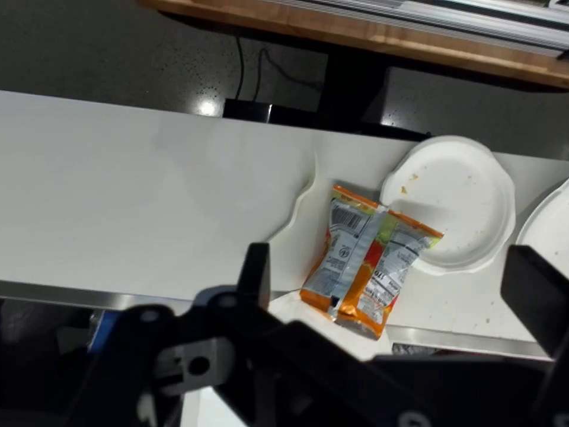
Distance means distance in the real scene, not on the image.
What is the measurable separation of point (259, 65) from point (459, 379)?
1332 mm

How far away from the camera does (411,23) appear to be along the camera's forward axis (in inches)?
20.11

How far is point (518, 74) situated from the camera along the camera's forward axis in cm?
52.7

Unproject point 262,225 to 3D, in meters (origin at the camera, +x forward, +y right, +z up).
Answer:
(0.477, -0.024, -0.013)

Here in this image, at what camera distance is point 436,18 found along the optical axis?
0.492m

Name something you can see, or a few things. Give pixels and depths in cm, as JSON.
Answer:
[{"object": "plate", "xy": [464, 196], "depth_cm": 47.2}]

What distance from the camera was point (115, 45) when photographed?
4.400 ft

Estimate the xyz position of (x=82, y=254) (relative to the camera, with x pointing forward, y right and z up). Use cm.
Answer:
(48.3, -21.9, -4.4)

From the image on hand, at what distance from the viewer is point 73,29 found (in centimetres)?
134.5

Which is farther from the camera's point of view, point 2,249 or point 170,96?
point 170,96

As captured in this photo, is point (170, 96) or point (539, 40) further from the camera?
point (170, 96)

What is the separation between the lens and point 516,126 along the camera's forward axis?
1318mm

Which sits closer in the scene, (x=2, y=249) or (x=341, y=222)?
(x=341, y=222)

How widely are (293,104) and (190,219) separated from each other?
91.6cm

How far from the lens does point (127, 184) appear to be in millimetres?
483

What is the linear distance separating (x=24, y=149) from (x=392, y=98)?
1.077 m

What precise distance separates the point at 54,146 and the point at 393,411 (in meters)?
0.505

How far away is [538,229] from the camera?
0.453 metres
